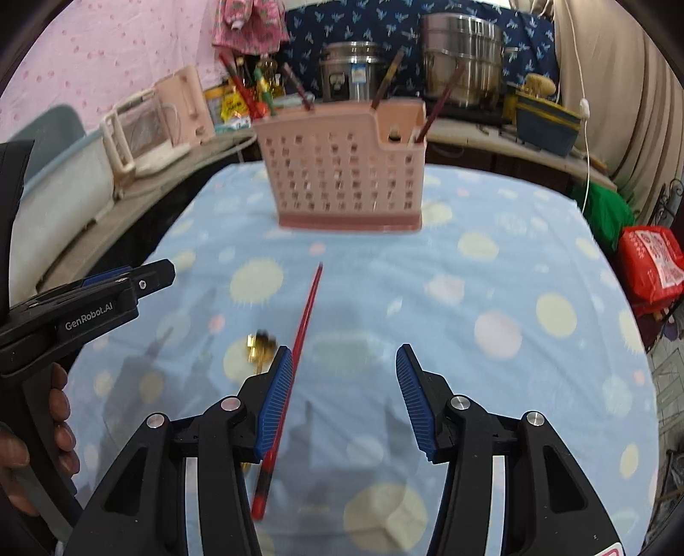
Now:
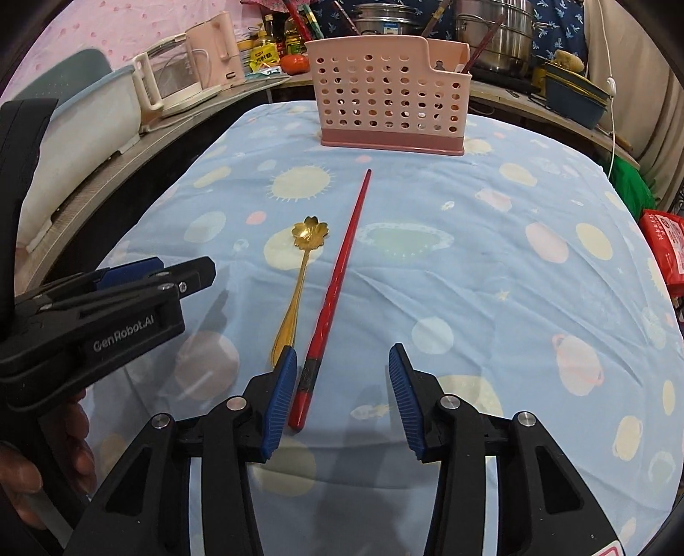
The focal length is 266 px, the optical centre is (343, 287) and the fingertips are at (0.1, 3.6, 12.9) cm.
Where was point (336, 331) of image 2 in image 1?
[284, 447]
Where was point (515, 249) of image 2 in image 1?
[461, 351]
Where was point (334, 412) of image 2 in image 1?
[288, 508]
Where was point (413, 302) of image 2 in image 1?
[350, 420]
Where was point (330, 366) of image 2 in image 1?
[281, 475]
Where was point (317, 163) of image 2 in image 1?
[273, 255]
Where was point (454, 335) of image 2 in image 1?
[384, 451]
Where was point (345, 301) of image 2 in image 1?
[291, 420]
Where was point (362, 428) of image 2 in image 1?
[313, 520]
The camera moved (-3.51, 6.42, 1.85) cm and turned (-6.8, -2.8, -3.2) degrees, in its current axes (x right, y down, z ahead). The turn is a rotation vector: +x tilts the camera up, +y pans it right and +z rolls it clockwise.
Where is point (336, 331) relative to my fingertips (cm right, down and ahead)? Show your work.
In image 1: (284, 447)
Lens distortion: too large to triangulate
Estimated depth ≈ 15.4 cm
Right of the camera = (x - centre x) × depth / focal length = (336 - 343) × 15.4 / 266 = -0.4 cm
Down from the camera = (y - centre y) × depth / focal length = (331 - 287) × 15.4 / 266 = 2.5 cm
From the fingertips = (right, down, depth) - fingertips = (-0.4, 2.5, 15.4) - (0.1, 3.6, 12.9) = (-0.5, -1.1, 2.5) cm
Is that point where the fingertips would close? no
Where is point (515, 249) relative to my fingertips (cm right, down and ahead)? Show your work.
In image 1: (461, 351)
Lens distortion: too large to triangulate
Estimated depth ≈ 17.7 cm
Right of the camera ≈ 13.6 cm
Down from the camera ≈ -3.0 cm
From the fingertips = (right, down, depth) - fingertips = (13.6, -3.0, 17.7) - (0.1, 3.6, 12.9) = (13.5, -6.6, 4.8) cm
Is that point where the fingertips would close? no
